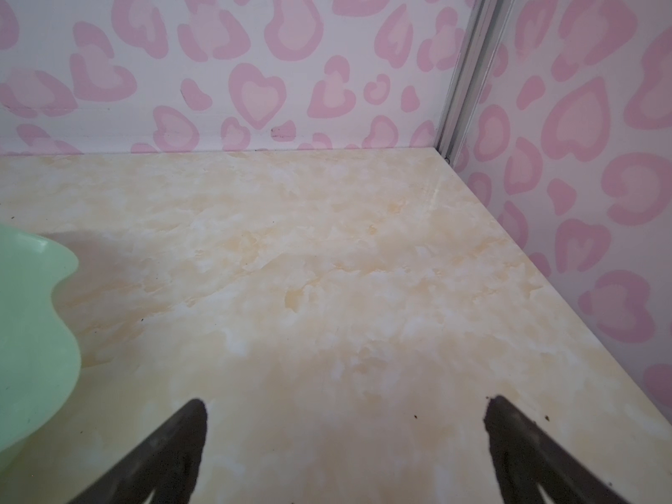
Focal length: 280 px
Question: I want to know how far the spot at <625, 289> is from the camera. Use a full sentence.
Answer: The camera is separated from the spot at <625, 289> by 25.4 centimetres.

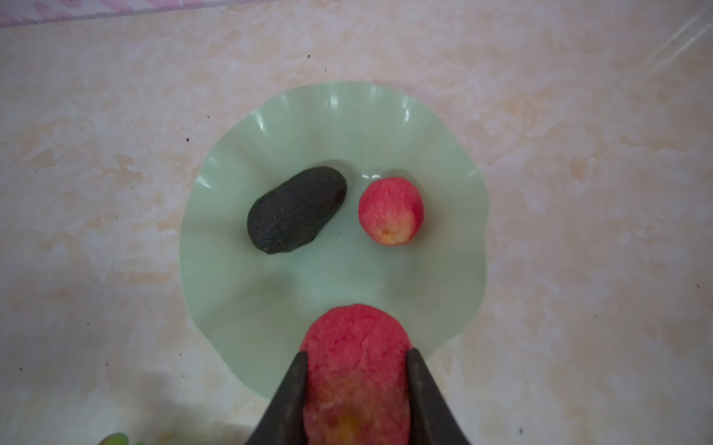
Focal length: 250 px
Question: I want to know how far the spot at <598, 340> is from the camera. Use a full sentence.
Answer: The camera is separated from the spot at <598, 340> by 19.5 centimetres.

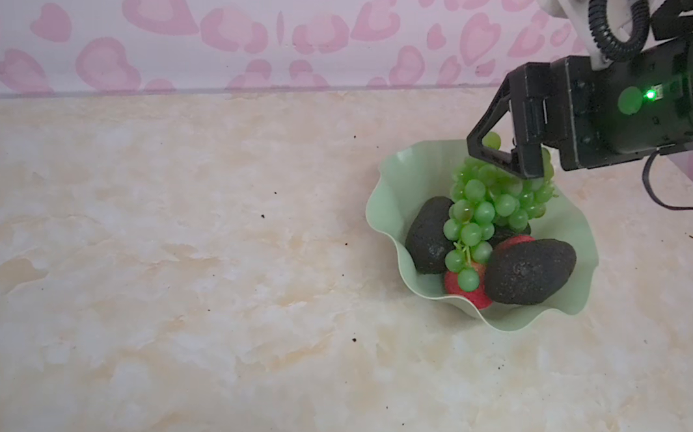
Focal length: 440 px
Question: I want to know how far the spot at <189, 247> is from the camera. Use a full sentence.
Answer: The camera is separated from the spot at <189, 247> by 41.6 centimetres.

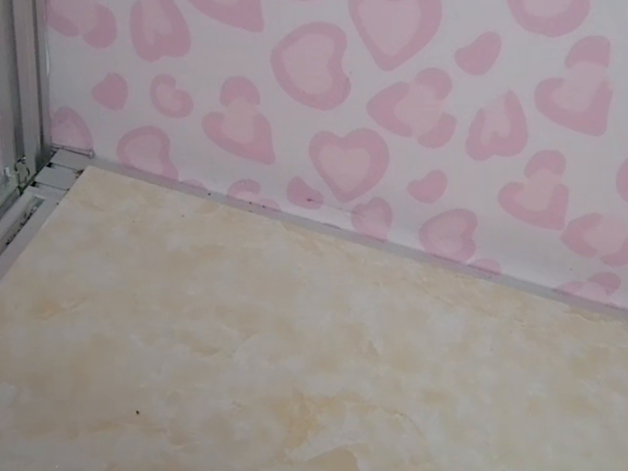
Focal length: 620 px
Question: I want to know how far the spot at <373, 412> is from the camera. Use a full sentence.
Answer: The camera is separated from the spot at <373, 412> by 44.2 centimetres.

